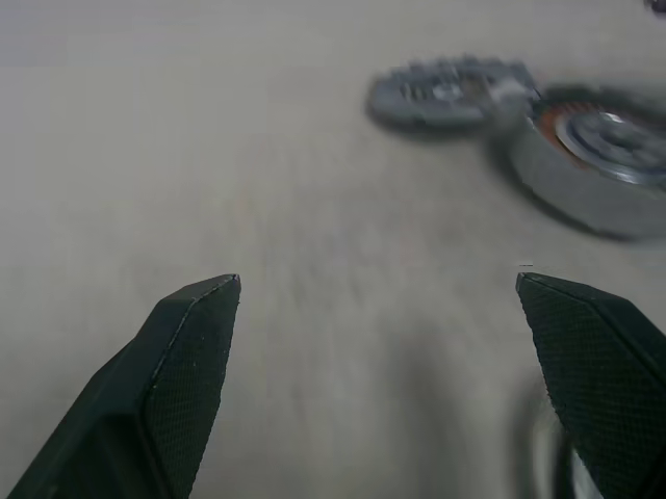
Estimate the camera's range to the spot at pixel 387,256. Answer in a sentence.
The camera sees the spot at pixel 387,256 at a depth of 0.162m.
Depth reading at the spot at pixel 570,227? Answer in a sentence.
Seen from the camera, the spot at pixel 570,227 lies at a depth of 0.179m.
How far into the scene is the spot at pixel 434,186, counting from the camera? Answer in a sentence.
Looking through the camera, the spot at pixel 434,186 is about 0.193m away.
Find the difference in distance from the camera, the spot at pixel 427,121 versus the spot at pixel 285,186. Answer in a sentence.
The distance from the camera to the spot at pixel 427,121 minus the distance to the spot at pixel 285,186 comes out to 0.043m.
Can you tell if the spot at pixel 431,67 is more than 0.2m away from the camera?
yes
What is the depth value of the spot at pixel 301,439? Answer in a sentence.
The camera is separated from the spot at pixel 301,439 by 0.112m.
